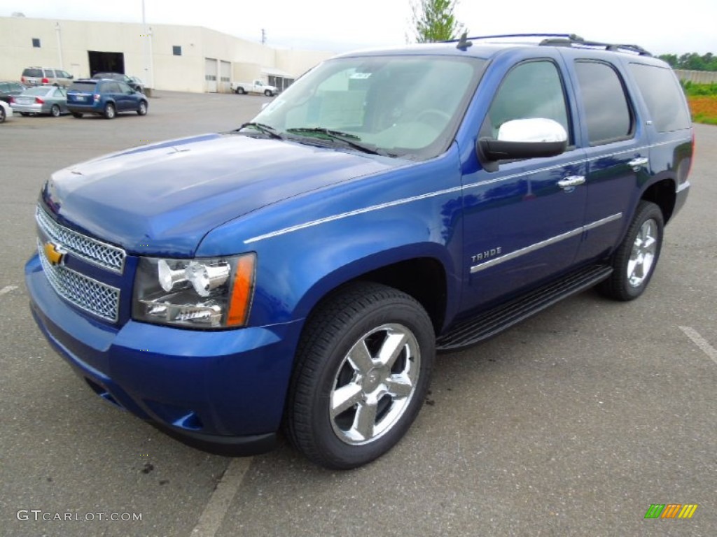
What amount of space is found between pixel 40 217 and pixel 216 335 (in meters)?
1.38

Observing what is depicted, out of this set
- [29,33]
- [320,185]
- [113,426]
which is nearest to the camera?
[320,185]

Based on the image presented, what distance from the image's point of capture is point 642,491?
2484 mm

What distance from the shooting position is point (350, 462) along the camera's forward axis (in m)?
2.52

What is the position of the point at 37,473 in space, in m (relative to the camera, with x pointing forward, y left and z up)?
(2.48, 1.40, -0.90)

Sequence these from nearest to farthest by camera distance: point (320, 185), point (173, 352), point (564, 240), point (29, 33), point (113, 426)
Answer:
point (173, 352) < point (320, 185) < point (113, 426) < point (564, 240) < point (29, 33)

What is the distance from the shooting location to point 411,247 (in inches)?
97.7

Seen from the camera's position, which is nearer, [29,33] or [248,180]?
[248,180]

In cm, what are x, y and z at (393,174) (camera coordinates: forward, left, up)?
(249, -16, 41)

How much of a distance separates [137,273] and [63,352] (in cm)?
64

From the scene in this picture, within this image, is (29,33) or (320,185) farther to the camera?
(29,33)

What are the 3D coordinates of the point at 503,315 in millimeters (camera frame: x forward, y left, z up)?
(3348, -858, -279)

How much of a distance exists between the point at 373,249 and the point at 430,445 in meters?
1.08

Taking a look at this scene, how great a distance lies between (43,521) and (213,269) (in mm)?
1233

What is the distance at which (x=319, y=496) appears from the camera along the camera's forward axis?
7.94 feet

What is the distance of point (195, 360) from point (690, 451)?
2.41 meters

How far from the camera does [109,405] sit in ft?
9.86

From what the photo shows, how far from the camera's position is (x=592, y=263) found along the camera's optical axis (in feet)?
13.9

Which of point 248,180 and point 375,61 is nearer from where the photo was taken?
point 248,180

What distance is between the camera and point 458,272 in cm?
279

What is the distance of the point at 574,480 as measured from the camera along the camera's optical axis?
8.36 ft

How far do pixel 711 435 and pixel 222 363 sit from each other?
253 cm

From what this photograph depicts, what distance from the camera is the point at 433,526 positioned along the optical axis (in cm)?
225
